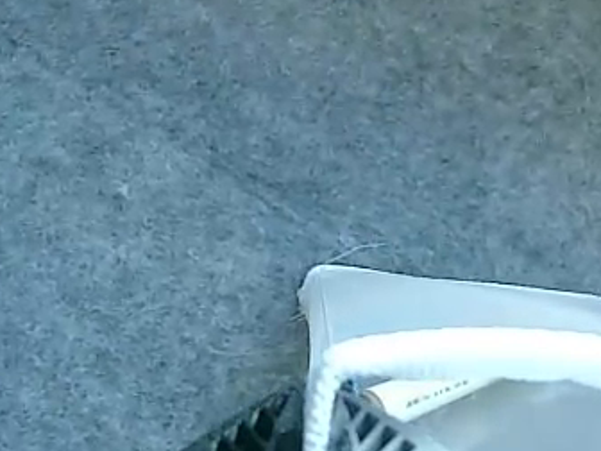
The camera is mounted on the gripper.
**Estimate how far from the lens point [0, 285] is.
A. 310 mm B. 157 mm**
A. 310 mm

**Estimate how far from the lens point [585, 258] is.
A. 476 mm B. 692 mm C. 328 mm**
C. 328 mm

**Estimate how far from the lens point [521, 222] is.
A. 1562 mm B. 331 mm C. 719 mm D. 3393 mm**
B. 331 mm

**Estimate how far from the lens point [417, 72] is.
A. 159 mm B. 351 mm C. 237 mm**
B. 351 mm

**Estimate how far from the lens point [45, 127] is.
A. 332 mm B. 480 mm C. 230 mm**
A. 332 mm

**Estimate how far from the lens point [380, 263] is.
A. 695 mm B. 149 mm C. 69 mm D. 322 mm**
D. 322 mm

